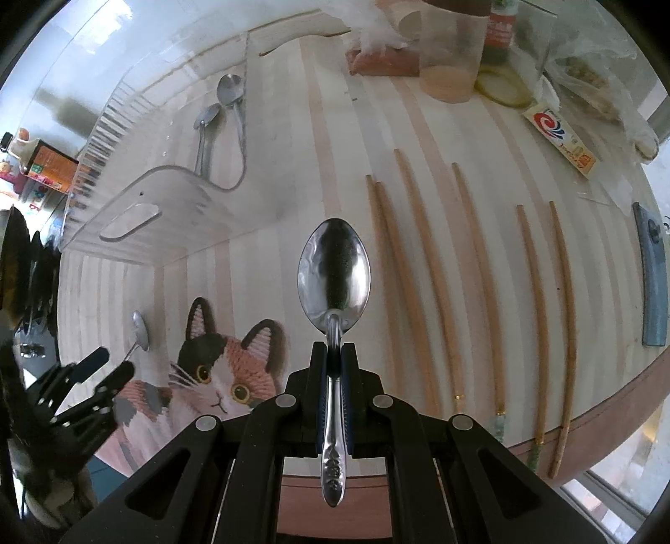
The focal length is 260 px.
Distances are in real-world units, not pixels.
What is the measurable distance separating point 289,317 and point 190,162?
195mm

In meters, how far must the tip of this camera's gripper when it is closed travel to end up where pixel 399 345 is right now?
0.048

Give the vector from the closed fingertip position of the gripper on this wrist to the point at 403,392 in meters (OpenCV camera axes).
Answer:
(0.043, 0.032, 0.022)

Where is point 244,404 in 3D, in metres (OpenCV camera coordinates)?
(-0.068, 0.089, 0.171)

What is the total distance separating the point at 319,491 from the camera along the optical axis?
151mm

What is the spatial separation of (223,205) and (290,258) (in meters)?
0.060

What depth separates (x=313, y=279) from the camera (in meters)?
0.109

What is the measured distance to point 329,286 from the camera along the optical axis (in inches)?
4.21

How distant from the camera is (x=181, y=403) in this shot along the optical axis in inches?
7.19

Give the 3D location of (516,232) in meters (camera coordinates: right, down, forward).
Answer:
(0.131, -0.038, 0.148)

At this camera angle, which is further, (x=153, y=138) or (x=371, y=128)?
(x=153, y=138)

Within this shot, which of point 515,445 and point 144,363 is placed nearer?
point 515,445

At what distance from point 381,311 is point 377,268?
2.8cm

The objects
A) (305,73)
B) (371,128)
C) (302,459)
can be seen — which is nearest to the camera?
(302,459)

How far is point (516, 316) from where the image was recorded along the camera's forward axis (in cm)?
14.2

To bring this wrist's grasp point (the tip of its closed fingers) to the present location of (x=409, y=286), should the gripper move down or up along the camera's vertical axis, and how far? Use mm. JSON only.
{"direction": "up", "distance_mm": 36}

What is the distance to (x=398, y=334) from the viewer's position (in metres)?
0.157

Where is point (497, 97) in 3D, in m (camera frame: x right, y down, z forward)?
(0.154, -0.178, 0.158)

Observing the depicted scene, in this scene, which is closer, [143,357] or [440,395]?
[440,395]

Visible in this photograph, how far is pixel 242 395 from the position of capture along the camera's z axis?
6.77 inches

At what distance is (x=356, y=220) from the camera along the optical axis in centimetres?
17.2

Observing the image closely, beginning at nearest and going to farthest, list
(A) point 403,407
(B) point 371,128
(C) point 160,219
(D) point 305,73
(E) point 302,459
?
(A) point 403,407 < (C) point 160,219 < (E) point 302,459 < (B) point 371,128 < (D) point 305,73

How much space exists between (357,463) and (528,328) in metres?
0.151

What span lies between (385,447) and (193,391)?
0.185 metres

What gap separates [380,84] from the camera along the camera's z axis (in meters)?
0.185

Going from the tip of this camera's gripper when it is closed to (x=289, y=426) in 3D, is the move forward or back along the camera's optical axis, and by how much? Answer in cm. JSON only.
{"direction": "back", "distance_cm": 6.2}

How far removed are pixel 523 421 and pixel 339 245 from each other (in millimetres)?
178
